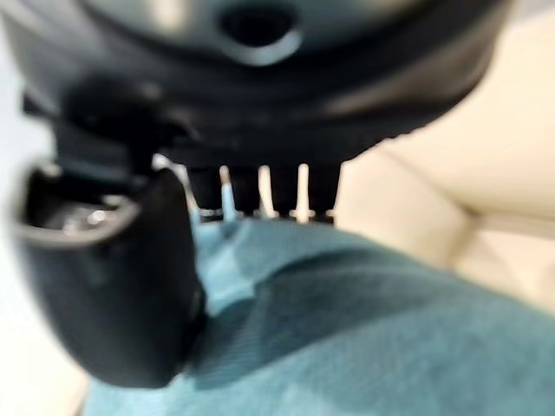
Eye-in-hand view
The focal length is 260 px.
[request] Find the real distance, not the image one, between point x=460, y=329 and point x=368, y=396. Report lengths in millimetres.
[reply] 33 mm
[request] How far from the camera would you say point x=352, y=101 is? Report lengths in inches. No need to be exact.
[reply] 2 in
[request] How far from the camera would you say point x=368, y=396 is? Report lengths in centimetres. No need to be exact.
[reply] 6 cm
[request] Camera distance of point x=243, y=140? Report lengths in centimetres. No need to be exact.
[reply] 6 cm
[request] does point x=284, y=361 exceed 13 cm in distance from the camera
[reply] No
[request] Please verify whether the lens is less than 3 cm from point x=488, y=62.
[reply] No
